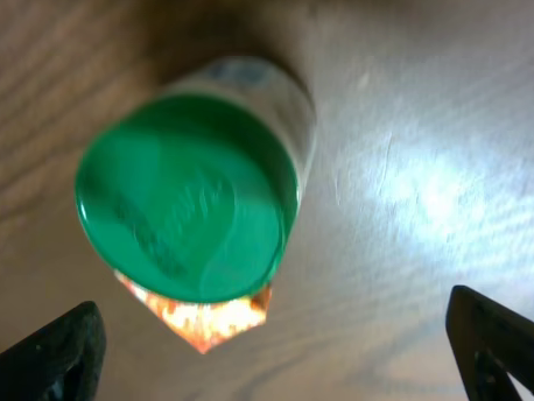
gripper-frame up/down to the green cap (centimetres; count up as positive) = 3.0
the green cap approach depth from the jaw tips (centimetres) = 2.2
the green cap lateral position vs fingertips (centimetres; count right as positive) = -2.1
